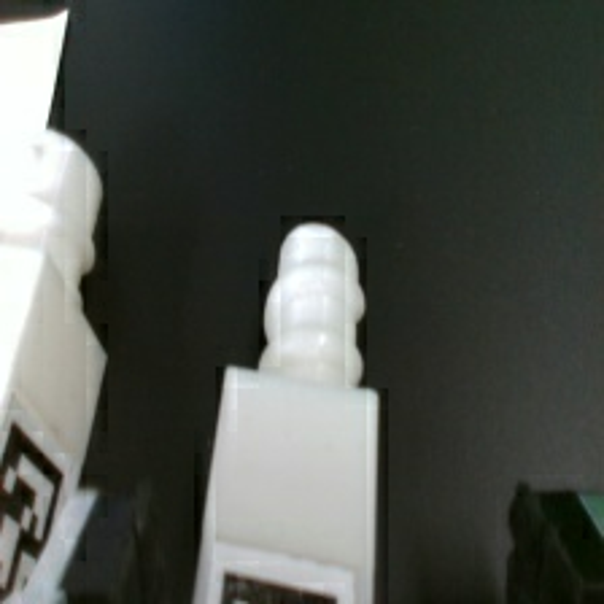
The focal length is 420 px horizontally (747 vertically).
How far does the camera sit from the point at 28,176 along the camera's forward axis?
0.361 ft

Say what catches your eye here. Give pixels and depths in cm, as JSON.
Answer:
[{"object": "white leg", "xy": [303, 405], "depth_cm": 8.0}]

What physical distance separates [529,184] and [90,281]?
0.135 m

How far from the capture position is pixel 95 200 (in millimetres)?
120

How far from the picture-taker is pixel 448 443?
0.109m

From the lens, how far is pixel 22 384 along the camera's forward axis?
0.296ft

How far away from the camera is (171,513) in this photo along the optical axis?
0.108 metres

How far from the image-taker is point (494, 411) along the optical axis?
0.110 metres

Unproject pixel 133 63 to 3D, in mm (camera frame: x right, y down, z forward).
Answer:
(-64, -49, 158)

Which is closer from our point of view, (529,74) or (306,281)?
(306,281)

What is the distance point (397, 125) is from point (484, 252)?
36mm

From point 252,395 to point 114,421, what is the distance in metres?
0.055

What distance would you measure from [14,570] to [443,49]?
14.9 centimetres

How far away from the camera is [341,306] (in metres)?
0.095

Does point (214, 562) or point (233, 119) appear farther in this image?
point (233, 119)

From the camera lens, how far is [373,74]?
148 mm

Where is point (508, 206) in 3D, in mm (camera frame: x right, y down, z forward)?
(61, -15, 128)

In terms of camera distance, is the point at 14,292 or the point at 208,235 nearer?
the point at 14,292
